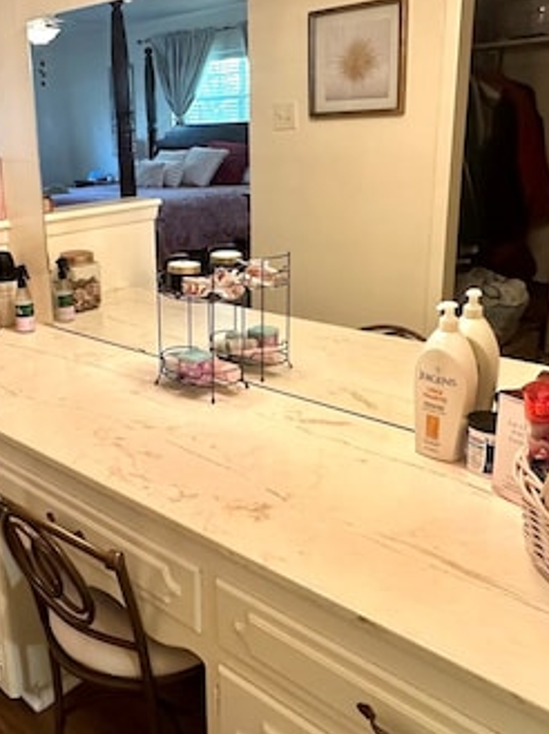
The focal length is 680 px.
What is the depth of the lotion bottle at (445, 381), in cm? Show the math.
Endpoints: (445, 300), (445, 462)
Physical span: about 26.0 cm
Span in pixels = 462 - 300 = 162 px
Distance from the camera = focal length * physical span / span in pixels = 680 * 26.0 / 162 = 109.1 cm
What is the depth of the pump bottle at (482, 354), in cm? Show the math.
Endpoints: (471, 287), (490, 410)
Physical span: about 20.3 cm
Span in pixels = sqrt((490 - 471)^2 + (410 - 287)^2) = 124 px
Distance from the camera = focal length * physical span / span in pixels = 680 * 20.3 / 124 = 111.3 cm
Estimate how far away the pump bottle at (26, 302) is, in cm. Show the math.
Endpoints: (23, 265), (25, 332)
Physical span: about 19.8 cm
Span in pixels = sqrt((25 - 23)^2 + (332 - 265)^2) = 67 px
Distance from the camera = focal length * physical span / span in pixels = 680 * 19.8 / 67 = 201.0 cm
